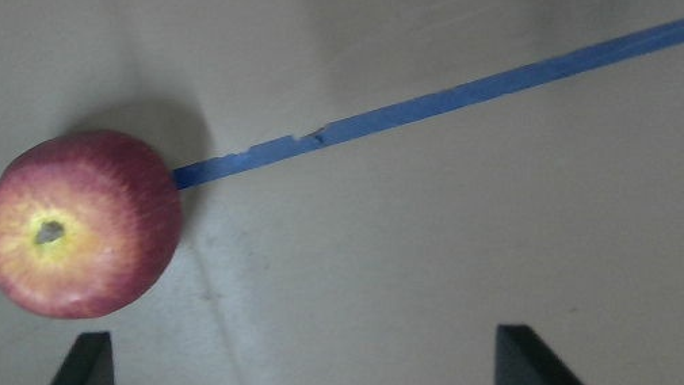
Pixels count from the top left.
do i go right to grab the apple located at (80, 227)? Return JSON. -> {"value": false}
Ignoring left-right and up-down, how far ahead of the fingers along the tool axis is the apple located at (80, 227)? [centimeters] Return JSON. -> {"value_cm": 7.4}
